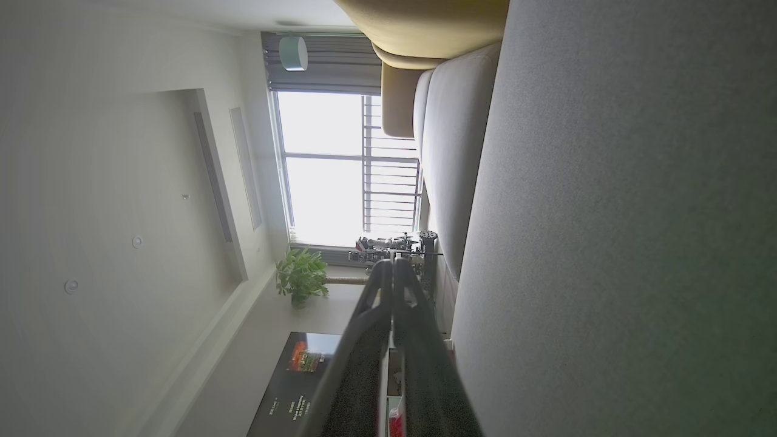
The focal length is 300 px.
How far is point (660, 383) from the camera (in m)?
0.136
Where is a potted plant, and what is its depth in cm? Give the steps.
Location: (300, 277)
Opposite edges: (309, 251), (326, 296)
Size in the image = sqrt((326 - 309)^2 + (296 - 251)^2) = 48 px
Real size ≈ 55.4 cm
Distance = focal length * real size / size in the image = 300 * 55.4 / 48 = 346.2 cm
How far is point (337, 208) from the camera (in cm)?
411.9
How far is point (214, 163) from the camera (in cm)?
252.6
